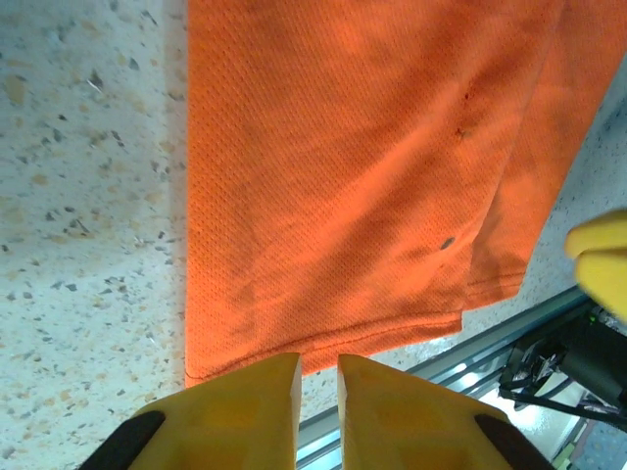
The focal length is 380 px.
Prompt: Compared with the shirt at column 344, row 177, is the point at column 548, row 74 closer to the camera? (Y/N)
Response: N

Prompt: So how far is the point at column 518, row 384 from the shirt at column 344, row 177?
Response: 31.8 cm

Prompt: Distance of the point at column 377, row 17 from the lens?
Response: 11.2 cm

Prompt: How far into the scene is the point at column 445, row 324, counting from the camera?
Response: 18.8 cm

